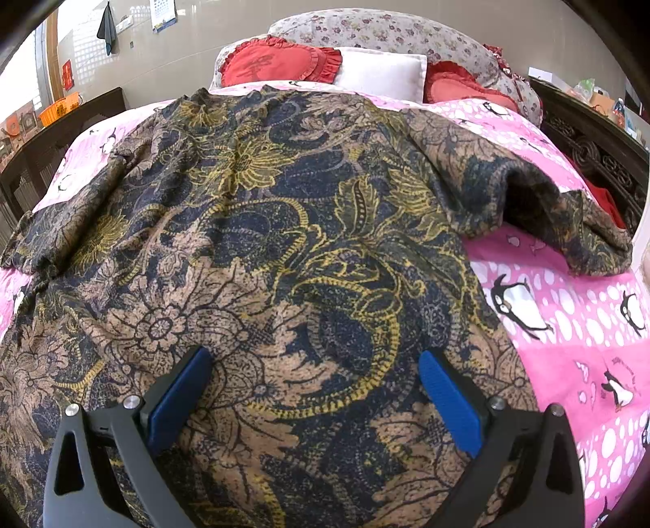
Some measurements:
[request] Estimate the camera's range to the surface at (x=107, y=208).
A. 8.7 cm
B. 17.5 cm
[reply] B. 17.5 cm
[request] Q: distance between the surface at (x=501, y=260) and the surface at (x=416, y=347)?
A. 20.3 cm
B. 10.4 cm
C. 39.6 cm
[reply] B. 10.4 cm
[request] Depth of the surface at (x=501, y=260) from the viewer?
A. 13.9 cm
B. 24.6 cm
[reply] A. 13.9 cm
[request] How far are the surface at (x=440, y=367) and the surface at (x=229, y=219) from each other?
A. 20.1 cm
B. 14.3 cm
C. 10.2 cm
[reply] B. 14.3 cm
